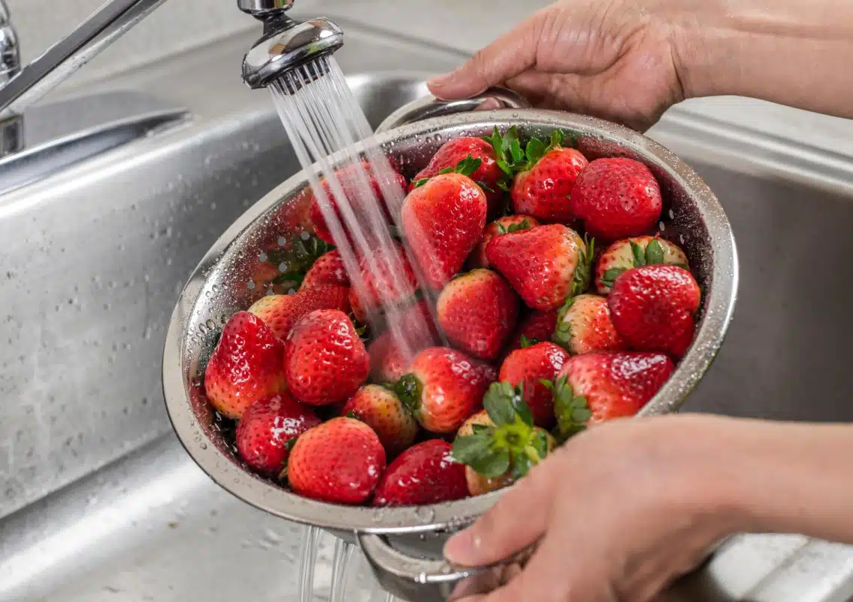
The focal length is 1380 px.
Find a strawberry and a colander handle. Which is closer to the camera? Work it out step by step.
Strawberry: pixel (606, 387), depth ≈ 54.8 cm
Colander handle: pixel (449, 107), depth ≈ 74.6 cm
Depths: 54.8 < 74.6
Closer to the camera: strawberry
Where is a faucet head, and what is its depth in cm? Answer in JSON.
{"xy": [288, 48], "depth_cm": 59.0}
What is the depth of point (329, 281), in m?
0.662
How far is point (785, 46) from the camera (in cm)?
68.8
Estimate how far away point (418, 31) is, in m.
0.914
